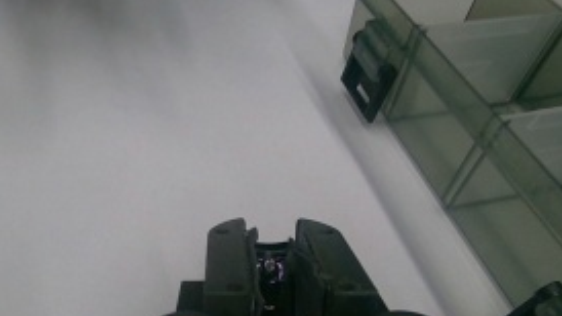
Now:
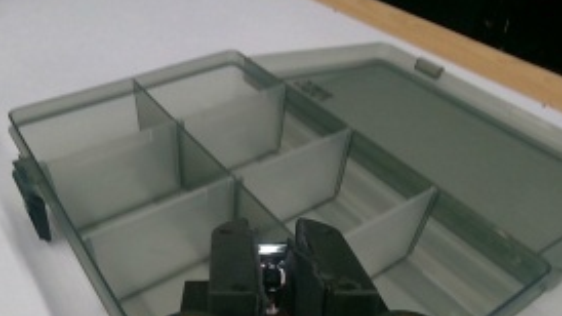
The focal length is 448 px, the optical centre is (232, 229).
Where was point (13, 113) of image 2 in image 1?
out of view
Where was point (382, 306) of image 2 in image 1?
on the gripper
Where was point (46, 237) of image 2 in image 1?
[369, 116]
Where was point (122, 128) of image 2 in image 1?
[450, 17]
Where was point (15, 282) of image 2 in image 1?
[334, 156]
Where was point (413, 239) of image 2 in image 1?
out of view
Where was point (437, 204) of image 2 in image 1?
out of view
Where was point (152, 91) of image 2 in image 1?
out of view
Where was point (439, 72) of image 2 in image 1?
out of view
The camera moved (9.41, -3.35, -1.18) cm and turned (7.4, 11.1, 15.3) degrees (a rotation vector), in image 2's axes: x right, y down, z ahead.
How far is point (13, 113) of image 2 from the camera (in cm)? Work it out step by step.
Match in image 1: out of view, so can't triangulate
Estimated depth ~ 20.8 cm
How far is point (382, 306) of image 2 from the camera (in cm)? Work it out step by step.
Match in image 1: it moves with the camera, so can't triangulate
Estimated depth ~ 7.5 cm
